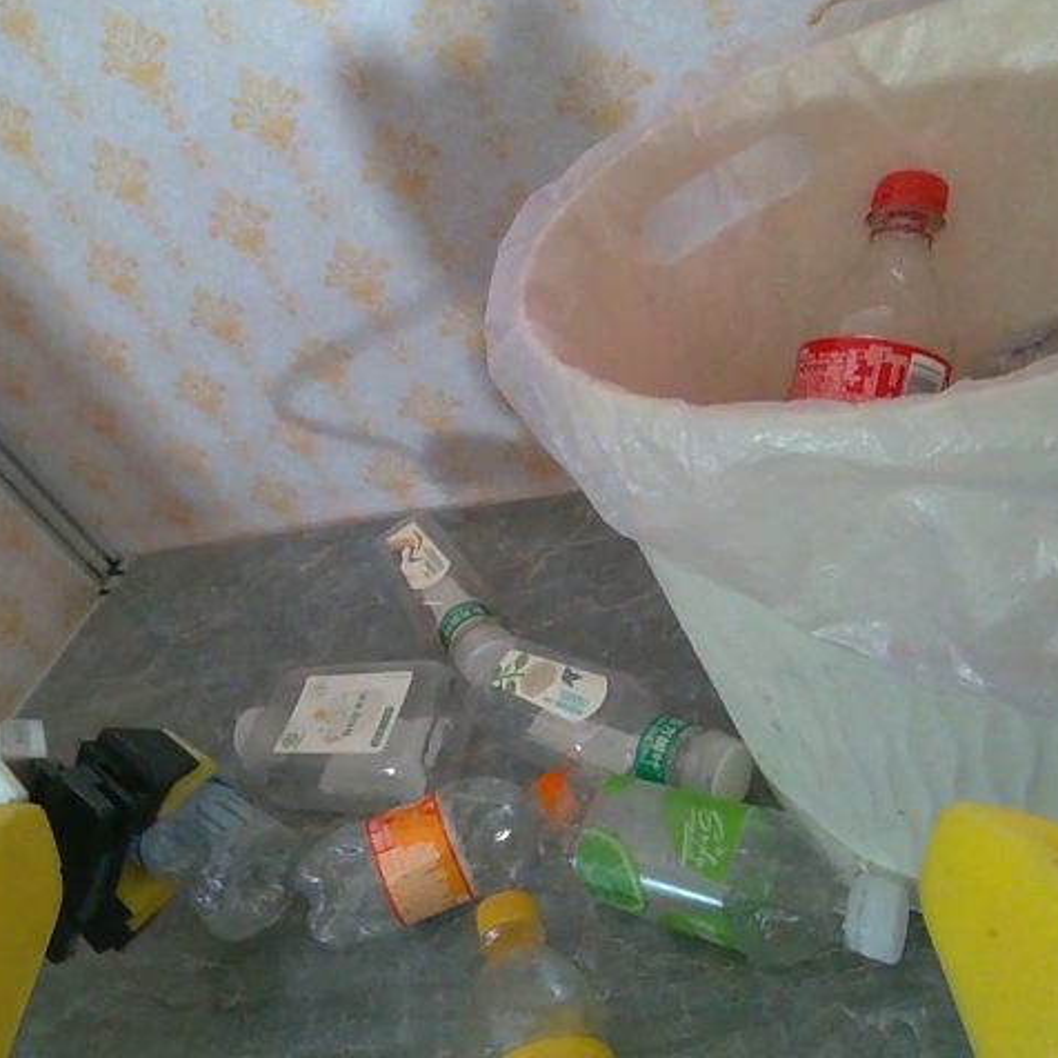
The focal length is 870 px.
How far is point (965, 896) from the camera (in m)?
0.086
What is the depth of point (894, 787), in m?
0.307
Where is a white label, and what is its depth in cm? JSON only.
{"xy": [347, 712], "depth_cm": 55.2}
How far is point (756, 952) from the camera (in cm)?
37.8
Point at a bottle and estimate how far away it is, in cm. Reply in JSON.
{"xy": [732, 874], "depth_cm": 37.1}
